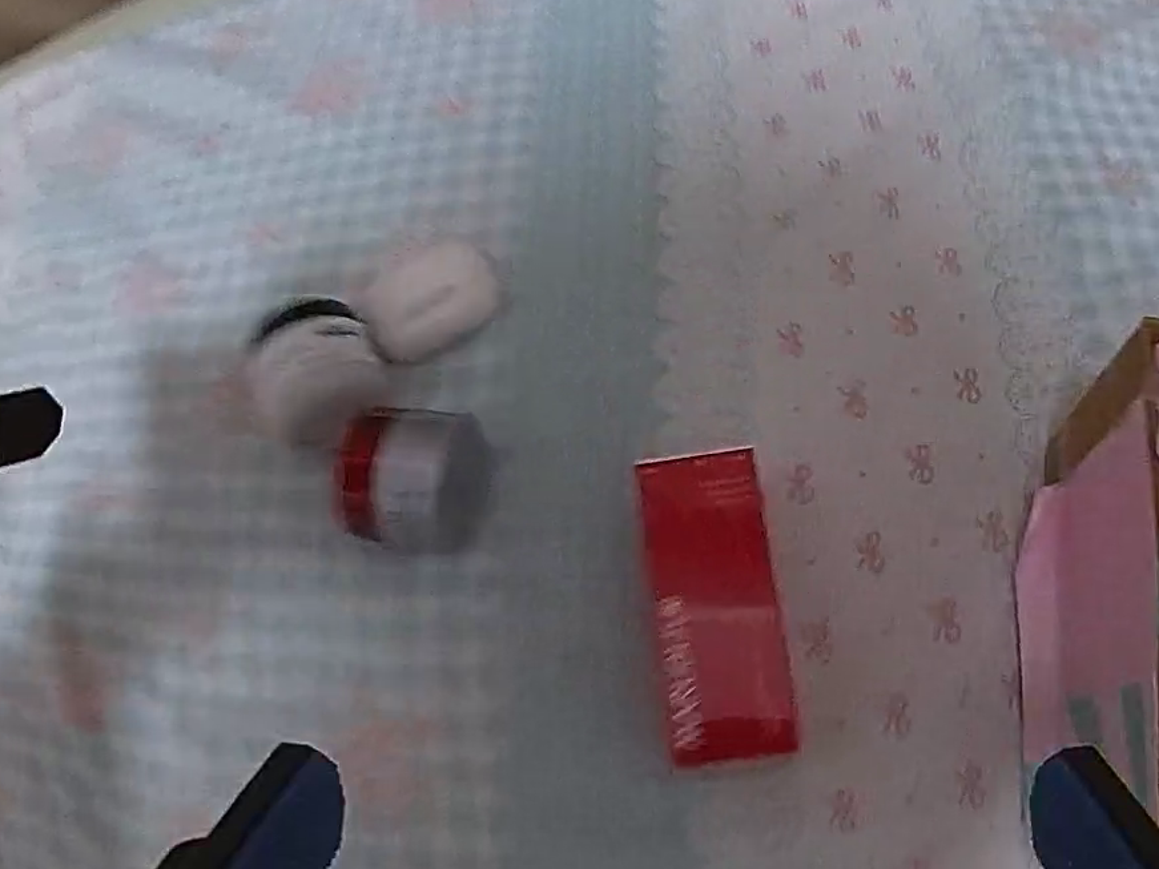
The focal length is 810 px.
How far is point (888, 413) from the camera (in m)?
0.30
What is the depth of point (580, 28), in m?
0.38
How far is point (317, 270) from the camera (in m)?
0.34
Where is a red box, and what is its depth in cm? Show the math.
Position in the image: (705, 534)
Edges: (696, 456), (737, 760)
Span in pixels = √((737 − 696)² + (760 − 456)²) = 307 px
Real span ≈ 9.8 cm
Depth = focal length × real span ÷ span in pixels = 810 × 9.8 ÷ 307 = 25.9 cm
